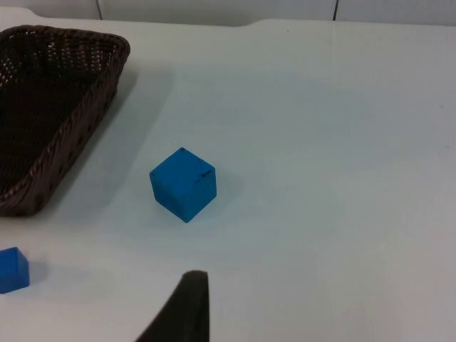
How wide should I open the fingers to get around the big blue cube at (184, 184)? About 67 millimeters.
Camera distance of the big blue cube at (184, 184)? About 437 millimeters.
